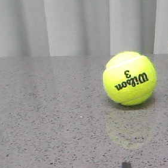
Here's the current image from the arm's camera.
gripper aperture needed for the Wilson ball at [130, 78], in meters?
0.069 meters
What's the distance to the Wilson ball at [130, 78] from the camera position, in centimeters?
35.9 centimeters
